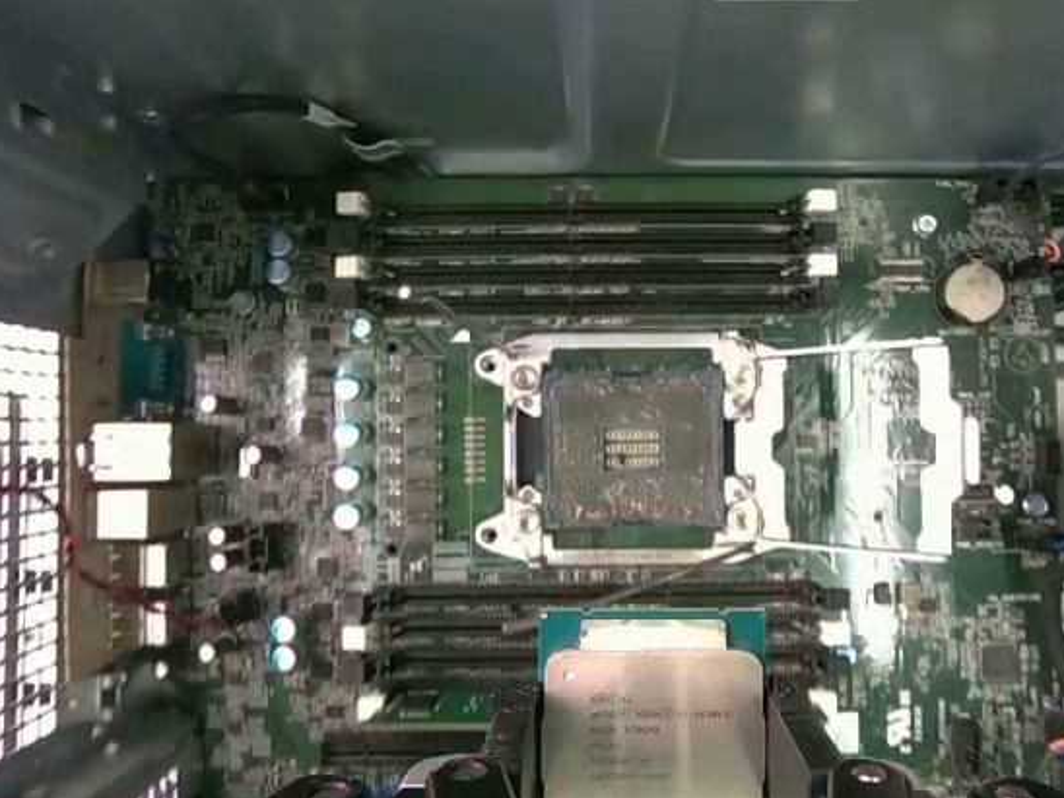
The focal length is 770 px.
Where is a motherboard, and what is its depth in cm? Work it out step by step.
Position in the image: (496, 400)
Edge pixels: (198, 497), (1055, 481)
Size in the image = √((1055 − 198)² + (497 − 481)²) = 857 px
Actual size ≈ 28.4 cm
Distance from the camera = focal length × actual size ÷ size in the image = 770 × 28.4 ÷ 857 = 25.5 cm
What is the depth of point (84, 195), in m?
0.188
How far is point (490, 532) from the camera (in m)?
0.254
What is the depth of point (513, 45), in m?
0.176
